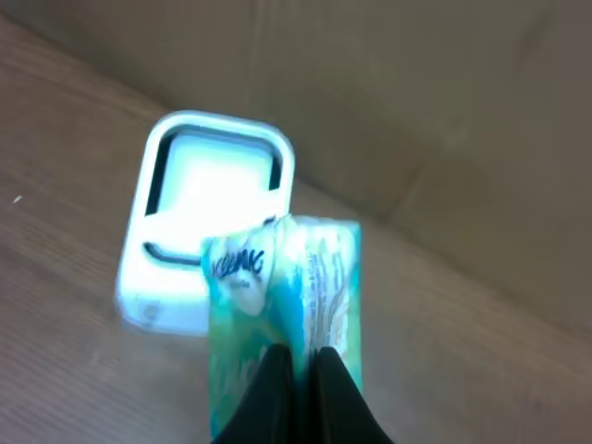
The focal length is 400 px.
Q: I want the one farther from the camera, the spot at (153, 217) or the spot at (307, 353).
A: I think the spot at (153, 217).
Q: How far from the camera would you say the spot at (403, 397) is? Roughly is fine.
A: It's about 28 cm away.
Q: Would you say the spot at (284, 365) or the spot at (223, 222) is farther from the camera?
A: The spot at (223, 222), by depth.
Q: Depth estimate for the spot at (127, 385), please. Roughly is fine.
A: Depth: 25 cm.
